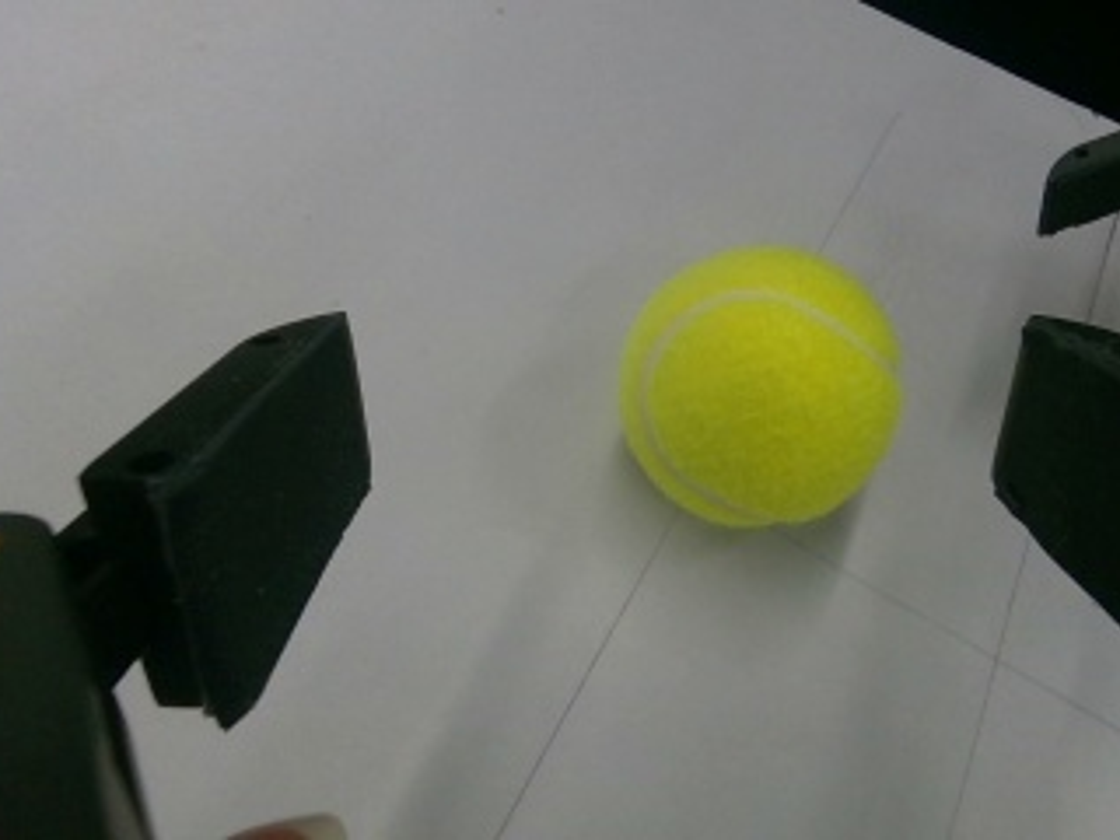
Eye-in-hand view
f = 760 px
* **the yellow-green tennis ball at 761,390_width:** 6 centimetres
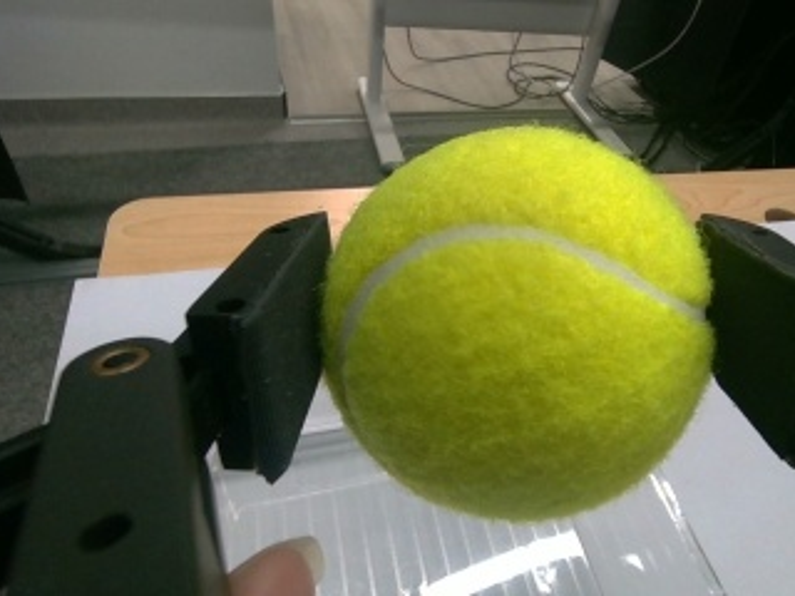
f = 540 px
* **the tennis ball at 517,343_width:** 7 centimetres
